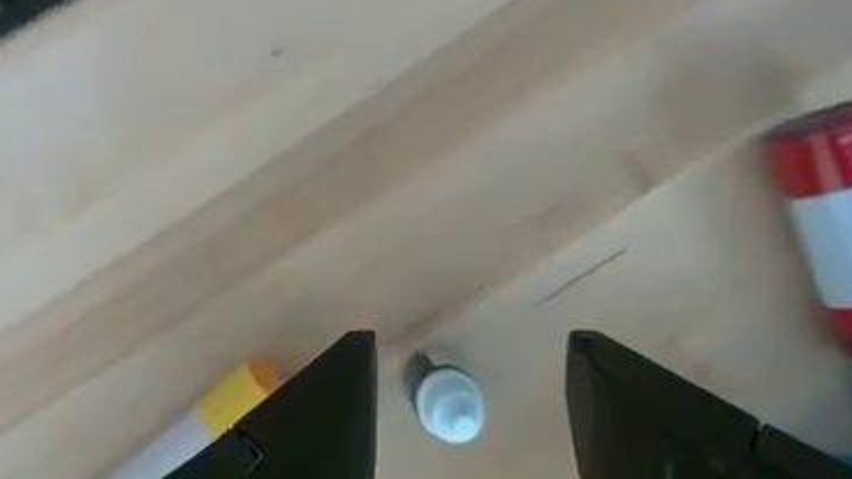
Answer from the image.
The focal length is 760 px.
Which way should the end effector shift to line up with the red bottle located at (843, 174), left or right? Tell me briefly.
It's right for the red bottle.
Along the gripper's pointing direction, how far is the fingertip plane from the red bottle? Tell me briefly.
Still 115 millimeters.
